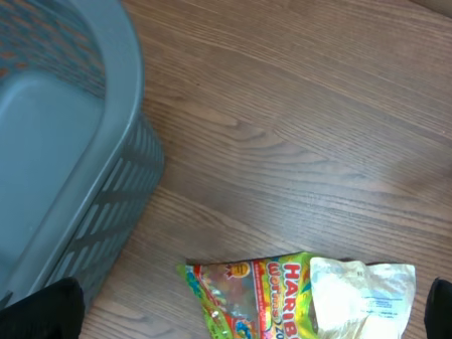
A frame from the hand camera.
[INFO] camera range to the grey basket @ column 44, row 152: 43 cm.
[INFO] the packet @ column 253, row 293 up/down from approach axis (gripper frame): Down: 22 cm.
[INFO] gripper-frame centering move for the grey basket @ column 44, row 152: Left: 28 cm, down: 8 cm.
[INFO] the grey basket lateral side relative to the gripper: Left.
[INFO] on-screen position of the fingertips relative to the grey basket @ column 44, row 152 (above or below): Below.
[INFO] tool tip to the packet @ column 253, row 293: 31 cm.
